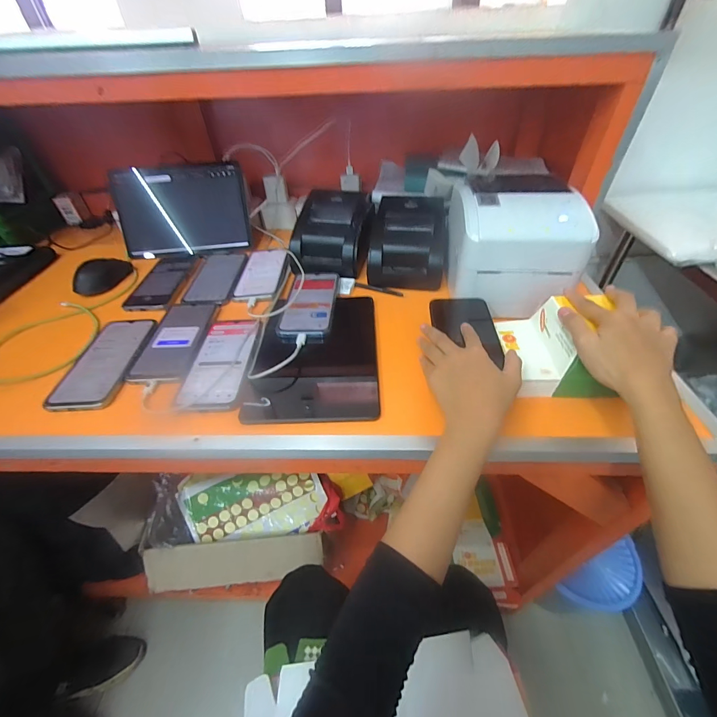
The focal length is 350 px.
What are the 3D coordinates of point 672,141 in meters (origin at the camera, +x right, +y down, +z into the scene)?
(0.705, -0.487, 0.777)

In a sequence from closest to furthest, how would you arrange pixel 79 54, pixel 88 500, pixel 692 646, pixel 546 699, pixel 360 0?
pixel 692 646 → pixel 79 54 → pixel 88 500 → pixel 546 699 → pixel 360 0

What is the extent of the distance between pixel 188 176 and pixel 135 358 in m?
0.381

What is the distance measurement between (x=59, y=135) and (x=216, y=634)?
4.174 ft

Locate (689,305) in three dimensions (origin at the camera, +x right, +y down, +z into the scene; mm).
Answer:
(1038, -167, 1088)

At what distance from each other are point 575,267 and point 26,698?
54.95 inches

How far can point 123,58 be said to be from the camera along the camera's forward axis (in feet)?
1.541

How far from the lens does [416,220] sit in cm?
60.1

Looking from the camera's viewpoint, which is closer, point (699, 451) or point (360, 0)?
point (699, 451)

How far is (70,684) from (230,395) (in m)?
0.960

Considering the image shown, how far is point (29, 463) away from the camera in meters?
0.410

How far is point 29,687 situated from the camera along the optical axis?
779mm

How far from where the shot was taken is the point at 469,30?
676 mm

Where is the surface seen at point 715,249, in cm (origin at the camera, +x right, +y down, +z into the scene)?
(63.3, -19.3, 61.5)

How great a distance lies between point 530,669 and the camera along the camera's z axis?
0.903 metres

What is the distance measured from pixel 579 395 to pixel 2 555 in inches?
38.59

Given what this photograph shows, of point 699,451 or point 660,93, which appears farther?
point 660,93

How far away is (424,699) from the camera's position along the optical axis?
1.373 feet

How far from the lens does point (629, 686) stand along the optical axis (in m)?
0.795

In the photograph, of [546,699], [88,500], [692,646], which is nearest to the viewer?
[692,646]

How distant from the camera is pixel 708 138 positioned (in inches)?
30.25

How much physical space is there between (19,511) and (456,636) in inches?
30.02

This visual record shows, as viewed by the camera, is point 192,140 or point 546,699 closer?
point 192,140
